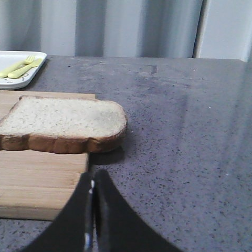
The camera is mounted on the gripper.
the bread at (x=61, y=125) horizontal side vs hand ... left
forward gap from fingertips along the gripper's axis to the bread at (x=61, y=125) ... 15.8 cm
